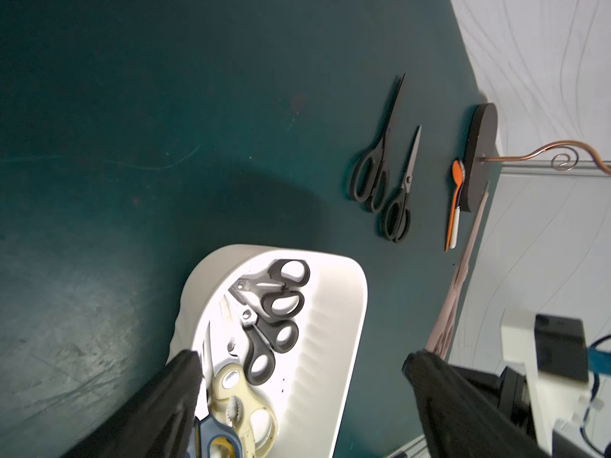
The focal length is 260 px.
What's the depth to pixel (518,350) in cm? Answer in JSON.
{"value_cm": 18.6}
What's the depth to pixel (97,216) in cm? Answer in JSON.
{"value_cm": 15.4}
What's the depth to pixel (253,159) in cm? Answer in JSON.
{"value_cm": 21.3}
What's the depth to pixel (408,204) in cm? Answer in JSON.
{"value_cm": 38.0}
What's the depth to pixel (458,309) in cm? Answer in JSON.
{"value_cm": 74.1}
